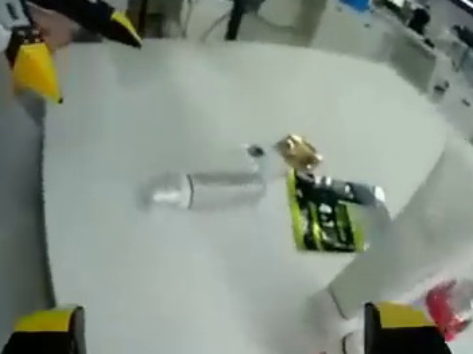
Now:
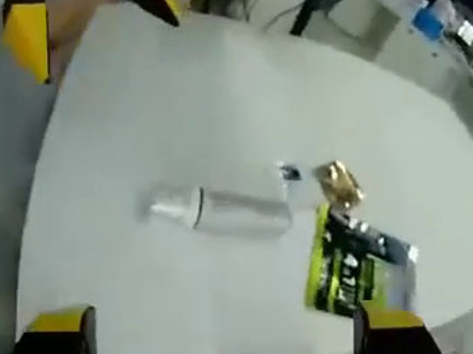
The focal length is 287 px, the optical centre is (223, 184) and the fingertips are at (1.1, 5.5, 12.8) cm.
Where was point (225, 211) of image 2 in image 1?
[211, 189]
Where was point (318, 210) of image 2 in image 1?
[286, 175]
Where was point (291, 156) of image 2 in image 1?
[254, 138]
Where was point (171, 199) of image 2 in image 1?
[166, 188]
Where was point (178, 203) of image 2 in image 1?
[172, 190]
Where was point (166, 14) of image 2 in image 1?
[130, 39]
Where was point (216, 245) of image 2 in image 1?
[210, 217]
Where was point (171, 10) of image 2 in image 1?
[133, 35]
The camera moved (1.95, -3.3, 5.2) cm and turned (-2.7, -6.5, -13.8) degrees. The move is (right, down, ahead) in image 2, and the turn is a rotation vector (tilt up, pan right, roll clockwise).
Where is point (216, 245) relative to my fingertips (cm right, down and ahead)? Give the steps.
In image 1: (210, 217)
Lens distortion: small
Corrected for the turn = (210, 217) rotated by (2.7, 6.5, 13.8) degrees = (236, 203)
Shift in y = 203 − 245 = -42 px
Pixels from centre = 203 − 184 = 19 px
Depth = (focal length × move down − pixels from centre × move ahead) ÷ shift = (287 × (-3.3) − 19 × 5.2) ÷ (-42) = (-947.1 − 98.8) ÷ (-42) = -1045.9 ÷ (-42) = 24.9 cm
Right of the camera ≈ -0.6 cm
Down from the camera ≈ 5.5 cm
From the fingertips = (right, down, depth) − fingertips = (-0.6, 5.5, 24.9) − (1.1, 5.5, 12.8) = (-1.7, 0.0, 12.1) cm
Between the fingers? no
